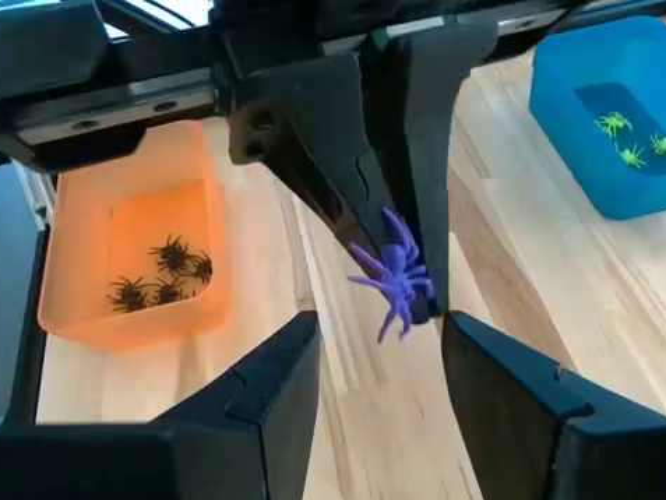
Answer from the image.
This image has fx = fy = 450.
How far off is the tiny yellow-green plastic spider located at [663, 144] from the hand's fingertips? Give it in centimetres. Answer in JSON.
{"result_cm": 44.9}
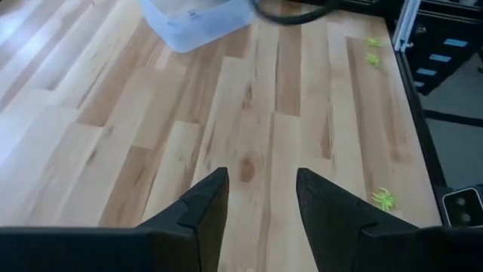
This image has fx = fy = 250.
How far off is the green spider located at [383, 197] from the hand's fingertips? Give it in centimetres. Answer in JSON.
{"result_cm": 27.2}
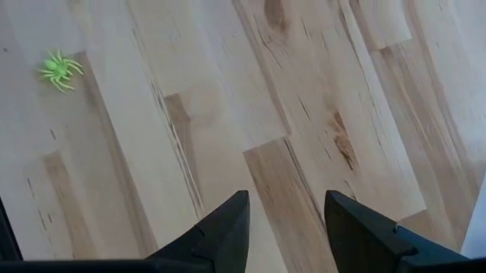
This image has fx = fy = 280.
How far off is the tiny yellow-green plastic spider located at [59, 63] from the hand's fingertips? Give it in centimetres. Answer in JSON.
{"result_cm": 22.3}
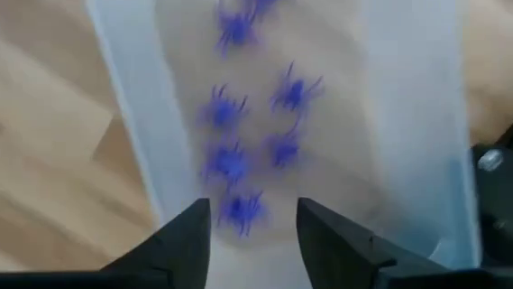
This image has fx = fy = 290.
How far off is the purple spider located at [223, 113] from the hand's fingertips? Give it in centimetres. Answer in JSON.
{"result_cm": 8.5}
